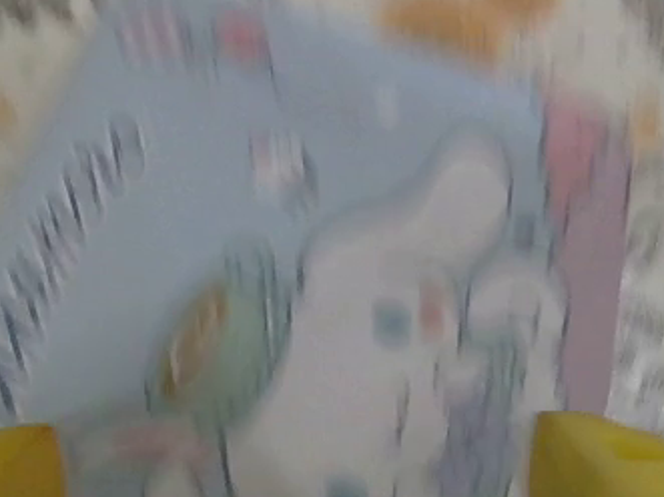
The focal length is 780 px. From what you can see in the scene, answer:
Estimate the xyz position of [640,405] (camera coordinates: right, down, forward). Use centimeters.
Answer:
(9.2, 4.6, 24.4)

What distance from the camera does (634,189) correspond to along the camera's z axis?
0.27 m

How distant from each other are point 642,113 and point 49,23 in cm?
20.9

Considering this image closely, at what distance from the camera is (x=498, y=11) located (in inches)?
11.22

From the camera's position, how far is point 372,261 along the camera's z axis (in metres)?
0.16

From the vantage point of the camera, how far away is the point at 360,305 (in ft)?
0.51

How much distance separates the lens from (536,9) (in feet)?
0.95

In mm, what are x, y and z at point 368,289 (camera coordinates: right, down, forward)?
(7, 8, 155)

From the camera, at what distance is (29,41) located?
0.814 ft

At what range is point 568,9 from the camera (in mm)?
291

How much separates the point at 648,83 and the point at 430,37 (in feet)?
0.27

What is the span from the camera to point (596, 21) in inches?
11.46

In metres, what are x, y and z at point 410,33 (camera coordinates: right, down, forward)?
(0.028, -0.077, 0.275)

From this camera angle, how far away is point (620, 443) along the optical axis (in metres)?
0.09
